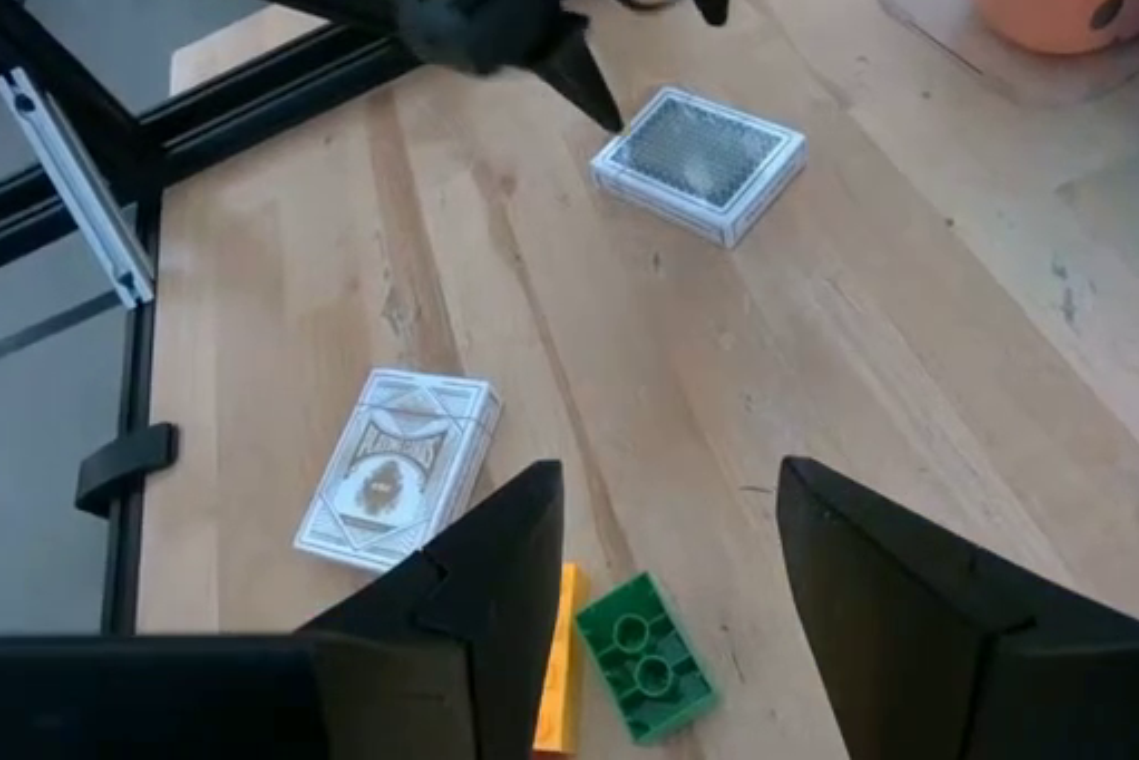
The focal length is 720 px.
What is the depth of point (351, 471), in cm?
31.9
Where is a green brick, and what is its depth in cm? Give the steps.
Pixel: (651, 671)
Edge pixels: (605, 682), (685, 637)
Span in the image = sqrt((685 - 605)^2 + (682 - 637)^2) = 92 px
Actual span ≈ 3.2 cm
Depth = focal length * actual span / span in the image = 720 * 3.2 / 92 = 25.0 cm
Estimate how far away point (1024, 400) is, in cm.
27.5
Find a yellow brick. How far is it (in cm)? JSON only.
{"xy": [558, 718], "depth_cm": 24.4}
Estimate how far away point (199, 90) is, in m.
0.52
